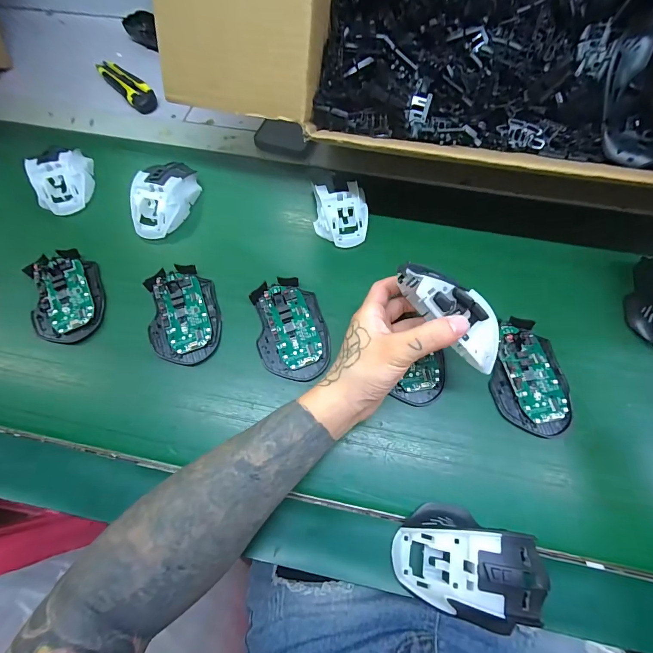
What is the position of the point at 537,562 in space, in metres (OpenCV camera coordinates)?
(0.168, 0.188, 0.266)

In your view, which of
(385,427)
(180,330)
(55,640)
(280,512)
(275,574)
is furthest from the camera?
(275,574)

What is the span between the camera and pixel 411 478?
0.305 m

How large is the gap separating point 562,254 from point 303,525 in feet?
1.379

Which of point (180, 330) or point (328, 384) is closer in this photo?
point (328, 384)

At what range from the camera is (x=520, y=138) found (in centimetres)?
37.2

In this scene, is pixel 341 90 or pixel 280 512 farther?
pixel 341 90

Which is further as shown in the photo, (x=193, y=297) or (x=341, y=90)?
(x=193, y=297)

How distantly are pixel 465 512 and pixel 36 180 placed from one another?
60.5 centimetres

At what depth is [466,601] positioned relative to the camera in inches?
9.64

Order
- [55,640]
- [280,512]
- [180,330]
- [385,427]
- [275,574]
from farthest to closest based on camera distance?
[275,574] → [180,330] → [385,427] → [280,512] → [55,640]

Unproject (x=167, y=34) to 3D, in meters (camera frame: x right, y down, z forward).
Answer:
(-0.161, -0.296, 0.339)

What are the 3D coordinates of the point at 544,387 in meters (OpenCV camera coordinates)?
(0.215, 0.060, 0.329)

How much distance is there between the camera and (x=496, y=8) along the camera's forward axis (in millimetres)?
335

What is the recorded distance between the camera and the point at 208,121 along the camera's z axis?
0.503 meters

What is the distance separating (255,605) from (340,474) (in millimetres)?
265

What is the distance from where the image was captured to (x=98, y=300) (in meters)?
0.380

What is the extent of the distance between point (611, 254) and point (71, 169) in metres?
0.675

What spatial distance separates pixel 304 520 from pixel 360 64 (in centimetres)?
43.6

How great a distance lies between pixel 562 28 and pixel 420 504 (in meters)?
0.509

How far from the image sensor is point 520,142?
14.64 inches

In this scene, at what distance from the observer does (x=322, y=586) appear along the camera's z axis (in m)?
0.393

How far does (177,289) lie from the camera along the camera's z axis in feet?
1.233
